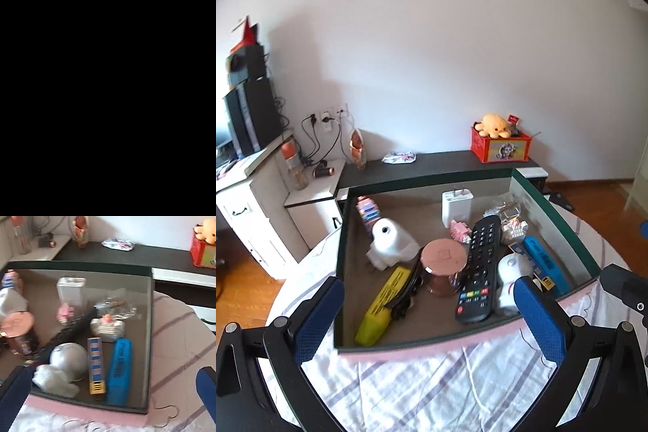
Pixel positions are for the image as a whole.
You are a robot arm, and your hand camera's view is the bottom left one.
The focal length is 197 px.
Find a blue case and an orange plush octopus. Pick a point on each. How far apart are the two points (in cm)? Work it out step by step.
Blue case: pixel (121, 372), depth ≈ 22.3 cm
Orange plush octopus: pixel (214, 231), depth ≈ 88.4 cm
Gap in the image plane ≈ 72.9 cm
Depth gap = 88.4 − 22.3 = 66.1 cm
Straight-line distance = √(gap in the image plane² + depth gap²) = √(72.9² + 66.1²) = 98.4 cm
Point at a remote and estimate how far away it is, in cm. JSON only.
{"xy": [71, 332], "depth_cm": 25.5}
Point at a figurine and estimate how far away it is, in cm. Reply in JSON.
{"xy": [57, 378], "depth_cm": 18.4}
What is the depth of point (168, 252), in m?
1.145
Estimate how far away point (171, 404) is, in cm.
20.7
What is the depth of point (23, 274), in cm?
36.1
